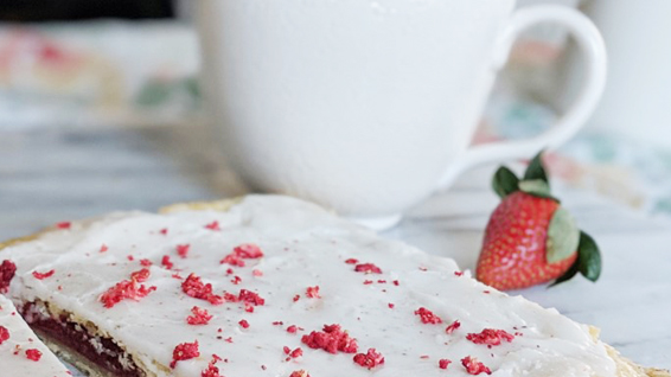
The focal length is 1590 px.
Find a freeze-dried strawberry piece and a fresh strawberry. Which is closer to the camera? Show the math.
Freeze-dried strawberry piece: pixel (331, 340), depth ≈ 39.9 cm
Fresh strawberry: pixel (532, 236), depth ≈ 47.9 cm
Depths: 39.9 < 47.9
Answer: freeze-dried strawberry piece
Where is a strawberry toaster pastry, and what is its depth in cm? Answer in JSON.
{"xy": [337, 362], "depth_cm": 39.5}
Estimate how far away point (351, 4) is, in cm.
48.0
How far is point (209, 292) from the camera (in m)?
0.43
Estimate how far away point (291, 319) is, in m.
0.42
